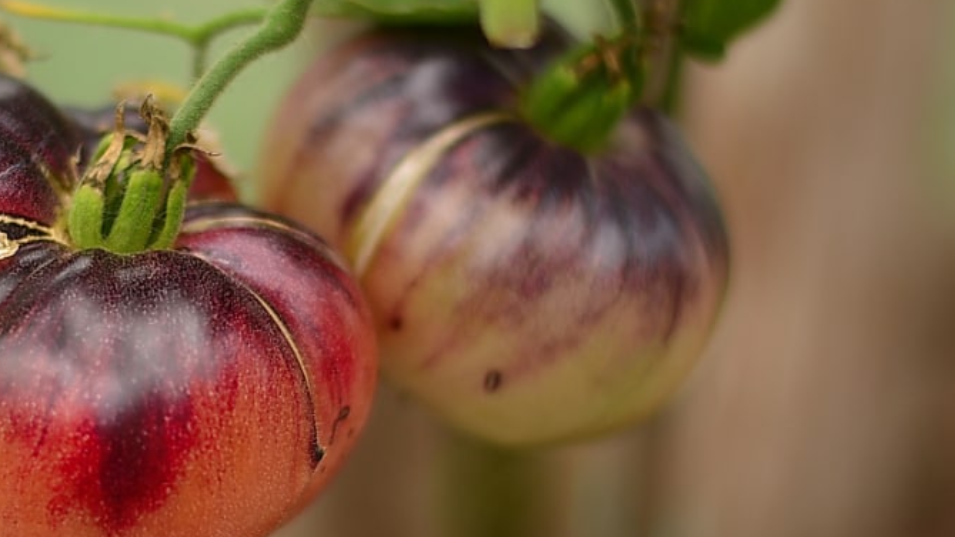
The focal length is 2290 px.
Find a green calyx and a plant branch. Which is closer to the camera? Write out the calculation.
Green calyx: pixel (133, 189), depth ~ 30.7 cm
Plant branch: pixel (134, 22), depth ~ 35.4 cm
Comparison: 30.7 < 35.4
Answer: green calyx
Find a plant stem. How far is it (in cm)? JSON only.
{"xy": [675, 33], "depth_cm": 36.3}
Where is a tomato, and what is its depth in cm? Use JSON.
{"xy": [57, 353], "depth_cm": 29.4}
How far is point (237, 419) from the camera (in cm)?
29.9
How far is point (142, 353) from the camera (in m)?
0.294
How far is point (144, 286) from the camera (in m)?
0.300
